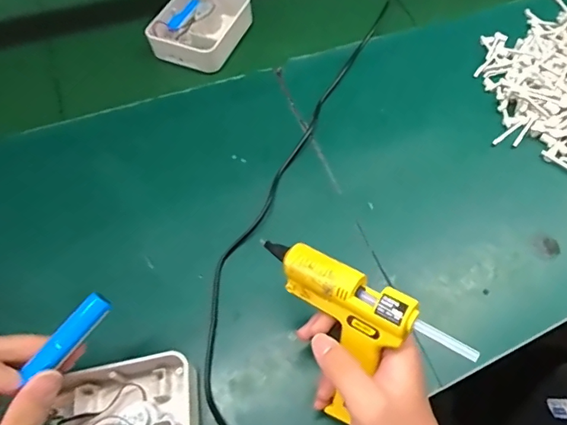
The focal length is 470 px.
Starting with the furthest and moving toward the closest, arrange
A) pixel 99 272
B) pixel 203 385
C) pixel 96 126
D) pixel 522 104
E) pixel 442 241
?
1. pixel 99 272
2. pixel 96 126
3. pixel 522 104
4. pixel 442 241
5. pixel 203 385

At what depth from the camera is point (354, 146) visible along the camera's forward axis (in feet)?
1.829

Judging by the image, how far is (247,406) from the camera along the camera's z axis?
0.448 metres

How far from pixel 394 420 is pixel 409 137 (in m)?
0.338

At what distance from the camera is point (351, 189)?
535mm

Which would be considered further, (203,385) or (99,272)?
(99,272)

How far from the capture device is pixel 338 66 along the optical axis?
2.011ft

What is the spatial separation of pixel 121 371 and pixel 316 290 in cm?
17.7

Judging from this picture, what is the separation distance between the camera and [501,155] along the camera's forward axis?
0.545 metres

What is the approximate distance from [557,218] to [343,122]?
279 millimetres

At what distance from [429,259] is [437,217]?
54 millimetres

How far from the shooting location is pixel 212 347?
465 mm

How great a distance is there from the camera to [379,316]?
13.72 inches

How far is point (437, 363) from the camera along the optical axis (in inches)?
17.09

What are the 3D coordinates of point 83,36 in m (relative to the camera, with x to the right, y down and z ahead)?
(-0.292, -0.265, 0.733)

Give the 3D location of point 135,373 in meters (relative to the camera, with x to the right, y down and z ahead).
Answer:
(-0.120, 0.135, 0.435)

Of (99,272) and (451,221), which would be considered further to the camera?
(99,272)

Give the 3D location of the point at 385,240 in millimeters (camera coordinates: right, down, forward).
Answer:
(114, 31, 509)

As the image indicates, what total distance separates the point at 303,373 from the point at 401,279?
0.442 ft

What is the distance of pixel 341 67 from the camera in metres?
0.613

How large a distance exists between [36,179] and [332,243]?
393 millimetres

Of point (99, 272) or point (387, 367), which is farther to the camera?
point (99, 272)

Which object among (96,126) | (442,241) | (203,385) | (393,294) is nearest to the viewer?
(393,294)
